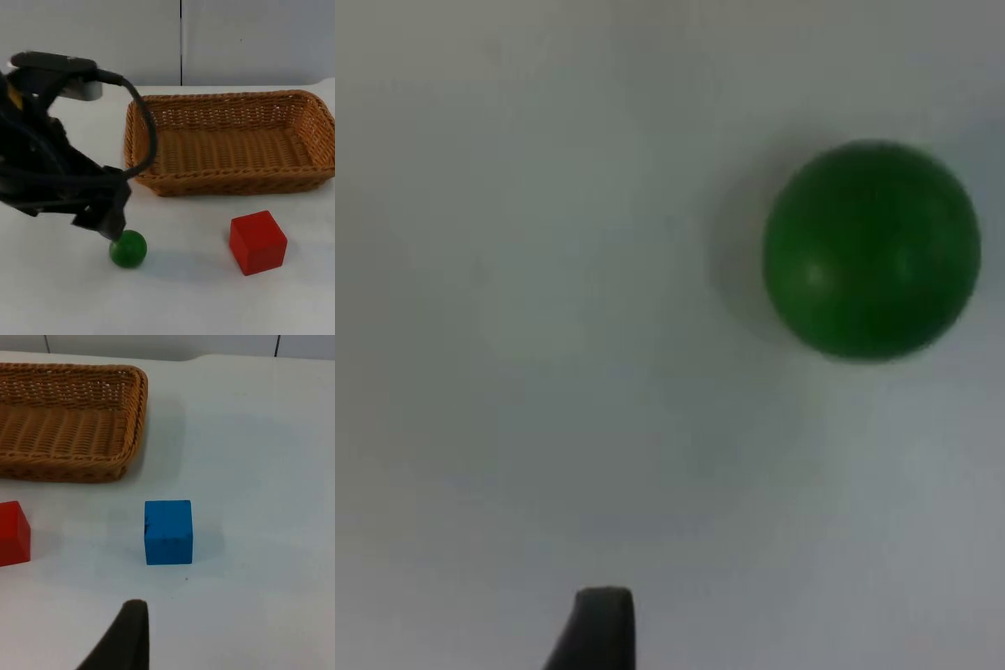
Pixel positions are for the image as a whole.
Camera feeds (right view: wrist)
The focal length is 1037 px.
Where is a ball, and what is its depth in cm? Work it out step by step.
Pixel: (871, 250)
Endpoints: (871, 141), (871, 360)
Apparent size = 360 − 141 = 219 px
True size ≈ 4.4 cm
Distance from the camera = focal length × true size ÷ apparent size = 1037 × 4.4 ÷ 219 = 20.8 cm
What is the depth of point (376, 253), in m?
0.230
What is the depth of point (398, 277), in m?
0.231
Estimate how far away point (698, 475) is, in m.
0.236
